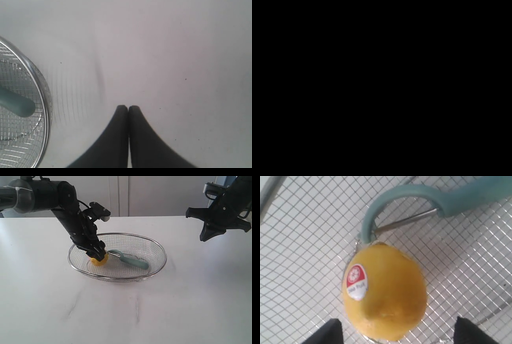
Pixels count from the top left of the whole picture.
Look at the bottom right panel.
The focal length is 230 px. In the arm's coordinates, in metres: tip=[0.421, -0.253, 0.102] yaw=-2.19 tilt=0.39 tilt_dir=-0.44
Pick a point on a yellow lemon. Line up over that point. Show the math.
Yellow lemon: at (384, 291)
Going straight down, the gripper lands at: (400, 327)
Error right in the image ≈ -0.009 m
Error up in the image ≈ 0.021 m
Image right, in the arm's axes = (cos(yaw), sin(yaw)) = (cos(-2.19), sin(-2.19)) = (-0.580, -0.814)
Image up, in the arm's axes = (-sin(yaw), cos(yaw)) = (0.814, -0.580)
Move = error right × image right + error up × image up = -0.009 × (-0.580, -0.814) + 0.021 × (0.814, -0.580) = (0.022, -0.005) m
Target = tip + move = (0.421, -0.253) + (0.022, -0.005) = (0.443, -0.258) m
Length of the move = √(0.022² + (-0.005)²) = 0.023 m
Lined up already (within 0.02 m)? 0.023 ≥ 0.02, so no
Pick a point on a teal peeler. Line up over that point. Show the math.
Teal peeler: at (466, 195)
Going straight down, the gripper lands at: (400, 327)
Error right in the image ≈ 0.045 m
Error up in the image ≈ 0.090 m
Image right, in the arm's axes = (cos(yaw), sin(yaw)) = (cos(-2.19), sin(-2.19)) = (-0.580, -0.814)
Image up, in the arm's axes = (-sin(yaw), cos(yaw)) = (0.814, -0.580)
Move = error right × image right + error up × image up = 0.045 × (-0.580, -0.814) + 0.090 × (0.814, -0.580) = (0.047, -0.089) m
Target = tip + move = (0.421, -0.253) + (0.047, -0.089) = (0.468, -0.342) m
Length of the move = √(0.047² + (-0.089)²) = 0.101 m
Lined up already (within 0.02 m)? 0.101 ≥ 0.02, so no
